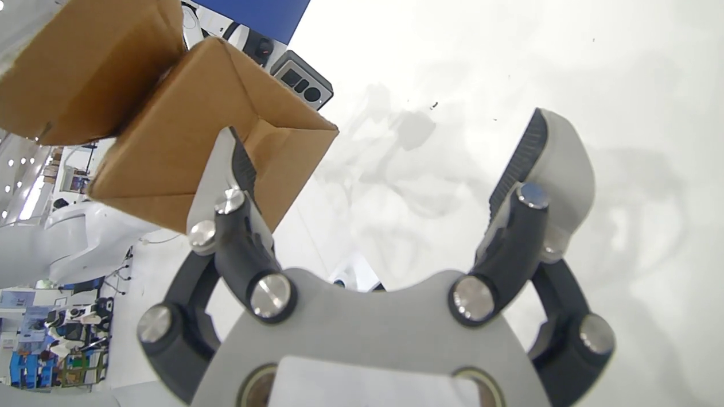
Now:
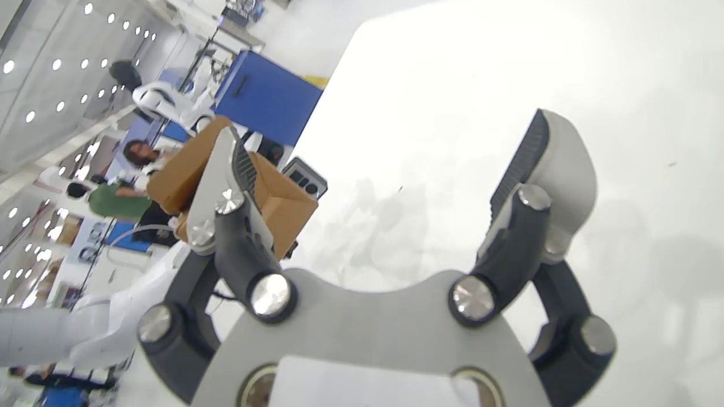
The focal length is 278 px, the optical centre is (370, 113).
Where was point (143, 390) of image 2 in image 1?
[159, 257]
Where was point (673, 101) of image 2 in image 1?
out of view
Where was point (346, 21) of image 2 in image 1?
out of view
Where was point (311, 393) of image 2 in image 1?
on the gripper
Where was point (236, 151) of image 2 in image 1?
on the gripper
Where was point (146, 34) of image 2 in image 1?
out of view
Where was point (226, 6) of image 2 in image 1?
out of view
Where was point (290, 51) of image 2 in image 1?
out of view
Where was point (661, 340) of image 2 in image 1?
out of view
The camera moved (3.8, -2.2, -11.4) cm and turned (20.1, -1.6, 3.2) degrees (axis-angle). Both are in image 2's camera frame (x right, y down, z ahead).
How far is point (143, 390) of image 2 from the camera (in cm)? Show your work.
In image 1: (159, 257)
Lens distortion: too large to triangulate
Estimated depth ≈ 270.4 cm
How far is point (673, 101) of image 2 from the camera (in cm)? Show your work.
In image 1: out of view, so can't triangulate
Estimated depth ≈ 24.1 cm
